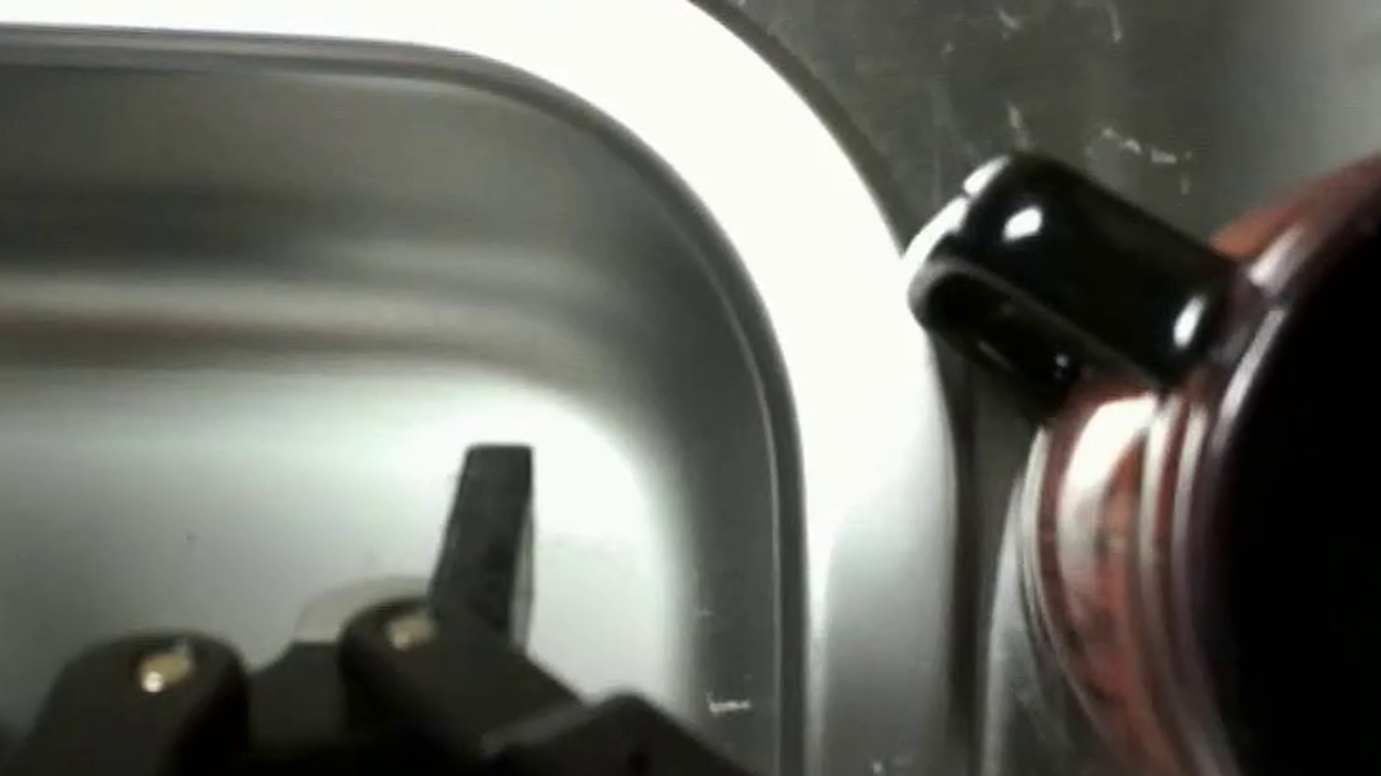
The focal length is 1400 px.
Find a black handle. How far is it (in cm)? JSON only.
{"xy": [1069, 283], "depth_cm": 14.7}
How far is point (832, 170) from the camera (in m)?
0.237
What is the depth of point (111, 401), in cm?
40.7
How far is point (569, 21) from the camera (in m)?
0.249
